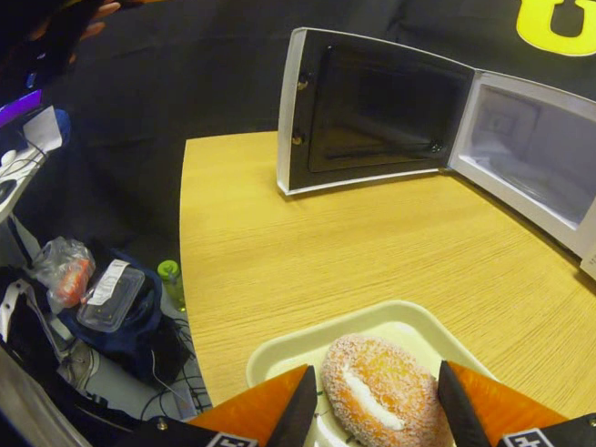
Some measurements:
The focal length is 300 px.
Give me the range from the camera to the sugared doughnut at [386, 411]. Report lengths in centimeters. Approx. 11.6 centimeters.
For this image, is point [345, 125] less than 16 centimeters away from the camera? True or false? False.
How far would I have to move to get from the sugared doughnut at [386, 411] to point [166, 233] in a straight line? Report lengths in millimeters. Approx. 1215 millimeters.
